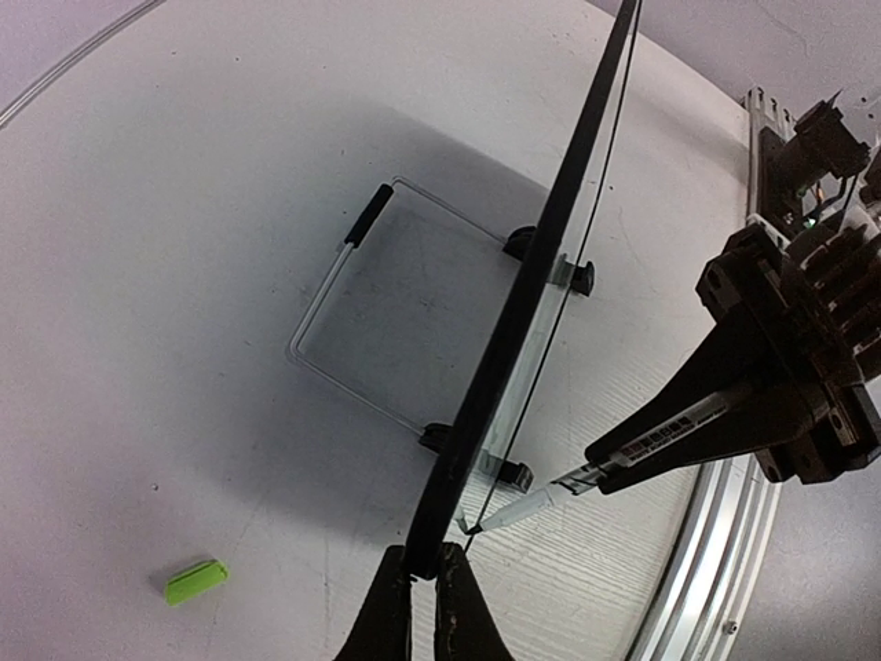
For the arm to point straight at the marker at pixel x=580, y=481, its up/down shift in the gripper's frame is 4.3 centimeters down.
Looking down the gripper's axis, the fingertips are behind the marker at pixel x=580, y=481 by 6.5 centimeters.
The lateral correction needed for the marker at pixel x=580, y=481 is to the right.
